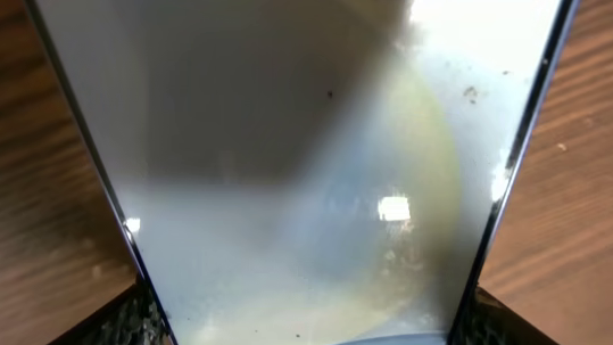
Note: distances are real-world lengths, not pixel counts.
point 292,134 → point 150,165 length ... 32 millimeters
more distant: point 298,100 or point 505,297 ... point 505,297
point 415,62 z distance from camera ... 76 millimeters
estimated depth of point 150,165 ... 82 millimeters
